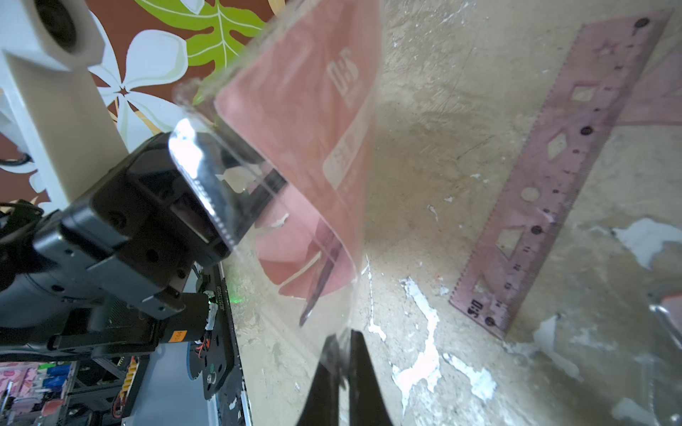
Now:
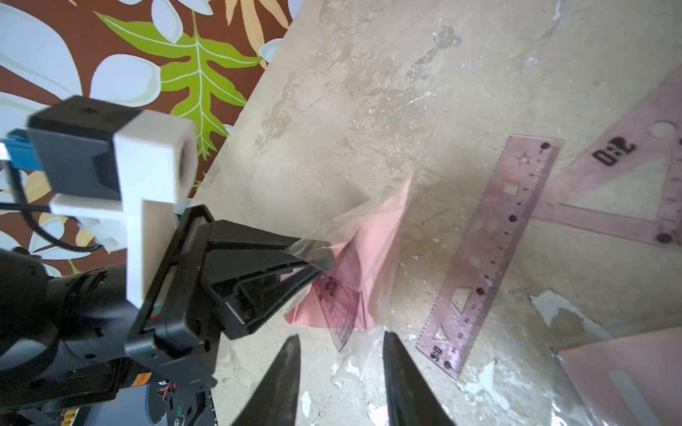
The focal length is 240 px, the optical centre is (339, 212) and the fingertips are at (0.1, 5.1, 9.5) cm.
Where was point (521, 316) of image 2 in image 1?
[599, 257]
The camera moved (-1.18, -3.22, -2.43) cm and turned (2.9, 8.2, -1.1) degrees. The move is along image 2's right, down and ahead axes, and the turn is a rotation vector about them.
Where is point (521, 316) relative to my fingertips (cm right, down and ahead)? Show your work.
In image 1: (599, 257)
Lens distortion: small, but non-square pixels can throw off triangulation
Estimated depth ≈ 14.2 cm
Right of the camera ≈ 10.8 cm
Down from the camera ≈ 5.8 cm
From the fingertips = (right, down, depth) - fingertips = (10.8, 5.8, 14.2) - (0.1, 5.1, 9.5) = (10.7, 0.7, 4.7) cm
Between the fingers? no
